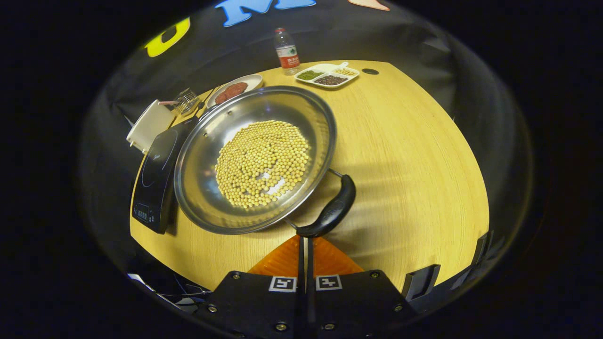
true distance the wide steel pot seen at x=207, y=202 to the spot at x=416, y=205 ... 32cm.
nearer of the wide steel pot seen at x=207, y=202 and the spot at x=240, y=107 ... The wide steel pot seen at x=207, y=202.
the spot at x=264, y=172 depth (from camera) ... 23cm.
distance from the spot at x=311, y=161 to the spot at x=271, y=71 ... 51cm.
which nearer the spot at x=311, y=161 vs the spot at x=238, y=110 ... The spot at x=311, y=161.
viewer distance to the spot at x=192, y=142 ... 24cm.
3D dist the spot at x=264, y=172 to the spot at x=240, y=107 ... 17cm.
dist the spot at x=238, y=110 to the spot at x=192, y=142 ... 12cm.
